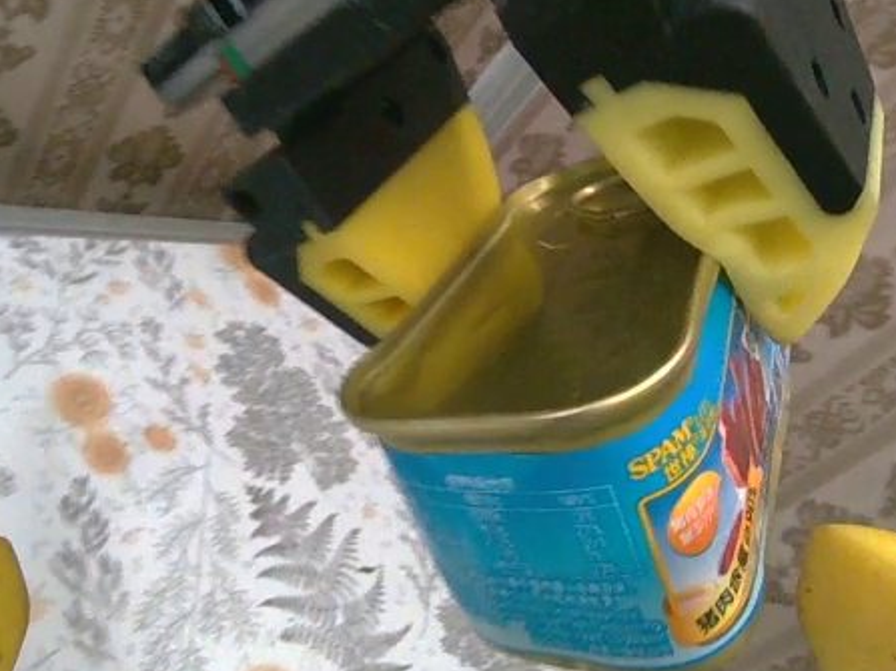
Prompt: In this image, is the Spam tin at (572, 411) less than 2.5 in from the tips of the fingers?
Response: yes

